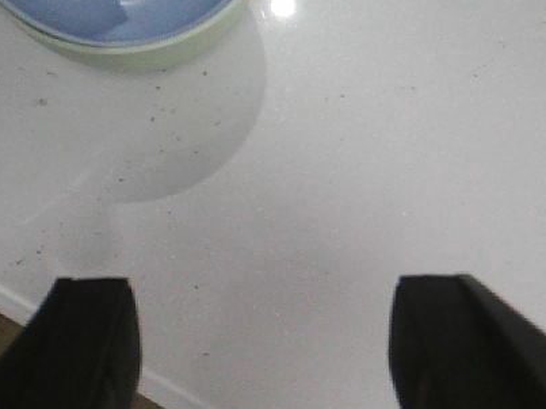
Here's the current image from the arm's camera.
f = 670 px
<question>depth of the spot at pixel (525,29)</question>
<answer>Somewhere near 34.1 centimetres.</answer>
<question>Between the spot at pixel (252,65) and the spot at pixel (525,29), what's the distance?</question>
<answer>Straight line: 14.0 centimetres.</answer>
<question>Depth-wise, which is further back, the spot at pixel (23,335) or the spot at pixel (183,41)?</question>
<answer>The spot at pixel (183,41), I'd say.</answer>
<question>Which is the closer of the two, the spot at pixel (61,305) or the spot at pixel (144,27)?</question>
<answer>That's the spot at pixel (61,305).</answer>
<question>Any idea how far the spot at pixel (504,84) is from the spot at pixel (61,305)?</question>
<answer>I get 28.3 centimetres.</answer>
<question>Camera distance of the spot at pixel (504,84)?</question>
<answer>Close to 33.2 centimetres.</answer>
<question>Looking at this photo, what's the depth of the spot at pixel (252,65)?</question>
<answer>About 33.1 centimetres.</answer>
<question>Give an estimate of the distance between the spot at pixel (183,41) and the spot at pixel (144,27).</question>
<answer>Around 5.2 centimetres, point to point.</answer>
